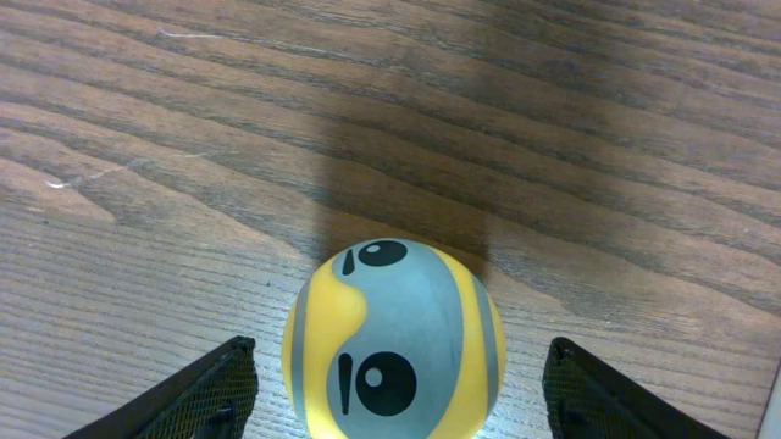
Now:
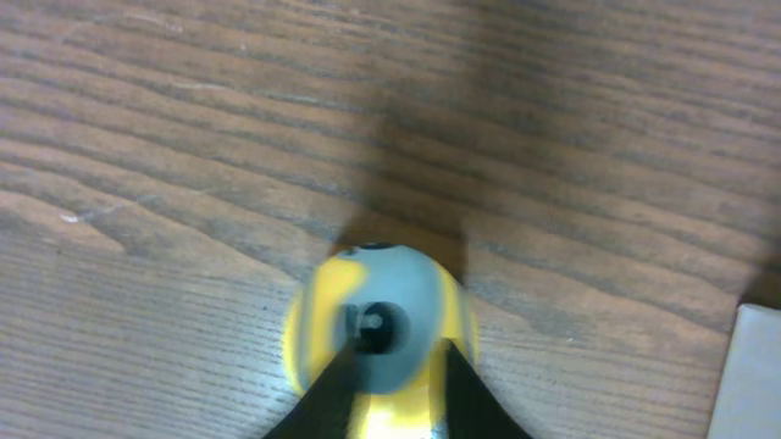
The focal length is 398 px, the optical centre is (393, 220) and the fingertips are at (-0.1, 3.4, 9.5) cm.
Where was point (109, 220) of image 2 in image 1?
[97, 186]
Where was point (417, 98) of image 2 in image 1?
[439, 46]
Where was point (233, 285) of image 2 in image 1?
[233, 259]
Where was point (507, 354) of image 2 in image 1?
[536, 337]
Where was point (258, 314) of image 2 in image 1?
[261, 290]
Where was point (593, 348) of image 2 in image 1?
[634, 332]
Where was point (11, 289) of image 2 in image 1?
out of view
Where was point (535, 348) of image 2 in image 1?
[568, 331]
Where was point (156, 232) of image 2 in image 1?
[149, 200]
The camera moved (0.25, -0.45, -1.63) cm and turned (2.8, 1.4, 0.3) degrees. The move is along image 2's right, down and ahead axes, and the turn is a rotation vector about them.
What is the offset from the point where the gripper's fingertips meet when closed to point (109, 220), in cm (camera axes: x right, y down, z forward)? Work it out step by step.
Same point in image 1: (97, 186)
Lens distortion: small
With the camera's turn undone = (97, 186) rotated by (-2.8, -1.4, -0.3) degrees = (82, 207)
Disparity in x = 82 - 109 = -27 px
Pixels from centre = 82 - 393 = -311 px
Depth = (focal length * move right - pixels from centre * move ahead) / disparity = (398 * 0.25 - (-311) * (-1.63)) / (-27) = (99.5 - 506.93) / (-27) = -407.43 / (-27) = 15.1 cm
Right of the camera = (x - centre x) * depth / focal length = (109 - 393) * 15.1 / 398 = -10.8 cm
Down from the camera = (y - centre y) * depth / focal length = (220 - 220) * 15.1 / 398 = 0.0 cm
From the fingertips = (right, down, depth) - fingertips = (-10.8, 0.0, 15.1) - (-0.1, 3.4, 9.5) = (-10.7, -3.4, 5.6) cm
Between the fingers? no
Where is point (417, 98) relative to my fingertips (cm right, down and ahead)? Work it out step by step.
Same point in image 1: (439, 46)
Lens distortion: small
With the camera's turn undone = (439, 46) rotated by (-2.8, -1.4, -0.3) degrees = (428, 69)
Disparity in y = 69 - 98 = -29 px
Pixels from centre = 69 - 220 = -151 px
Depth = (focal length * move down - pixels from centre * move ahead) / disparity = (398 * (-0.45) - (-151) * (-1.63)) / (-29) = (-179.1 - 246.13) / (-29) = -425.23 / (-29) = 14.7 cm
Right of the camera = (x - centre x) * depth / focal length = (417 - 393) * 14.7 / 398 = 0.9 cm
Down from the camera = (y - centre y) * depth / focal length = (98 - 220) * 14.7 / 398 = -4.5 cm
From the fingertips = (right, down, depth) - fingertips = (0.9, -4.5, 14.7) - (-0.1, 3.4, 9.5) = (1.0, -7.9, 5.2) cm
Between the fingers? no
